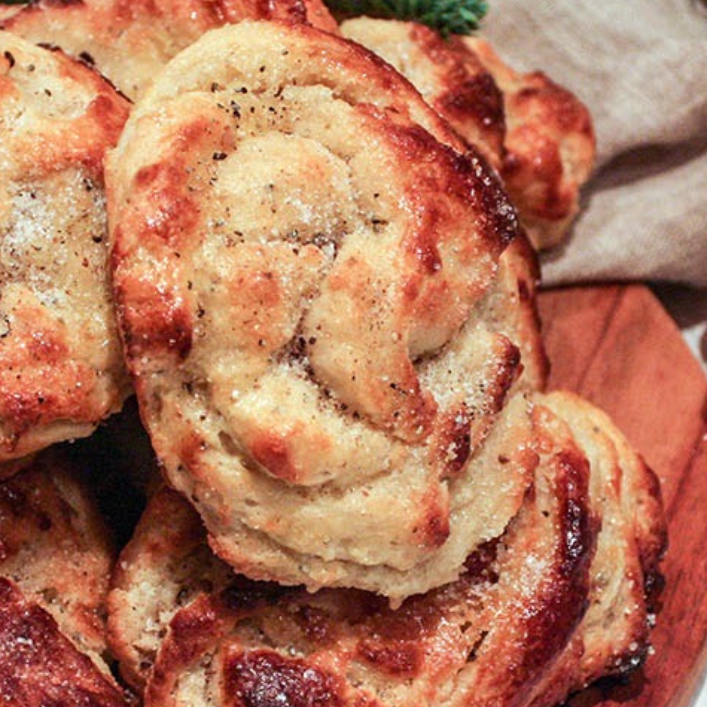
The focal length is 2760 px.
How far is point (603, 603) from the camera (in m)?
0.572
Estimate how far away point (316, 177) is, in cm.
53.1
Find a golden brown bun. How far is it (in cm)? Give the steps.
Pixel: (323, 311)
Endpoints: (229, 26), (413, 591)
Apparent size = sqrt((413 - 229)^2 + (591 - 26)^2) = 594 px
Actual size: about 11.3 cm
Distance = focal length * actual size / apparent size = 2760 * 11.3 / 594 = 52.5 cm
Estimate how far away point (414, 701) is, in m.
0.546
